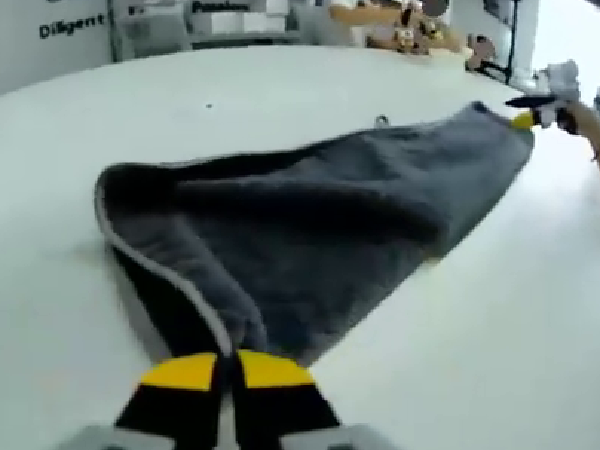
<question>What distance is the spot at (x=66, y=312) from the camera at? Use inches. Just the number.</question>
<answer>5.3</answer>
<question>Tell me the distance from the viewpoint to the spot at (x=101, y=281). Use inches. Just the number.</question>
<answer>6.2</answer>
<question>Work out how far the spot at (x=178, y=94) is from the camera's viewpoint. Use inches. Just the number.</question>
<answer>17.4</answer>
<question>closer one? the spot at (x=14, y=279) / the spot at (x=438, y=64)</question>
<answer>spot at (x=14, y=279)</answer>
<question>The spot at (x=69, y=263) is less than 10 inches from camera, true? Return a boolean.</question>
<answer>True</answer>
